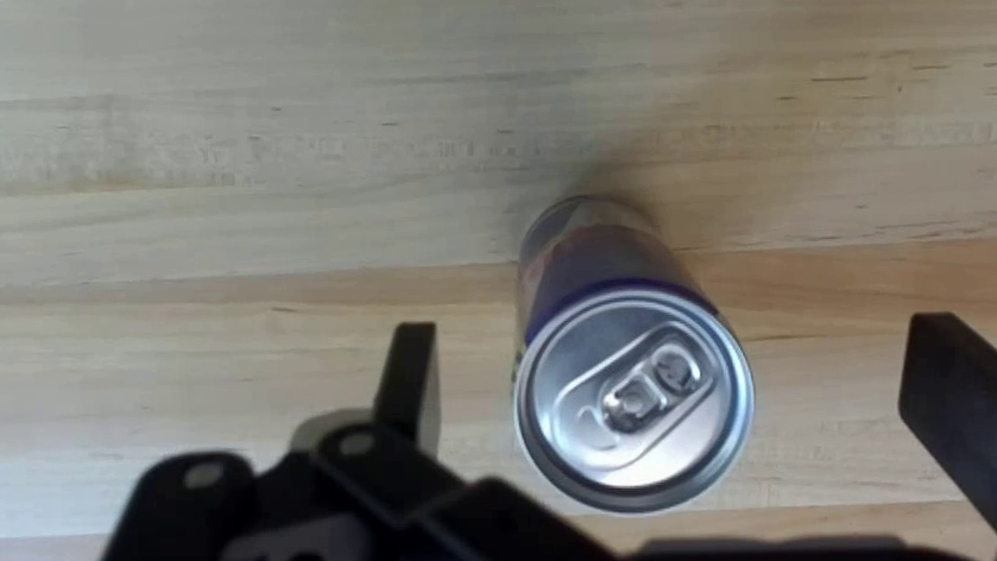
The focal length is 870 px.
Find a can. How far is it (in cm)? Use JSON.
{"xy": [633, 376], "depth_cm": 18.5}
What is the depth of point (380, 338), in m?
0.324
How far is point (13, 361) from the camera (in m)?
0.330
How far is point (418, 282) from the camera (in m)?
0.320
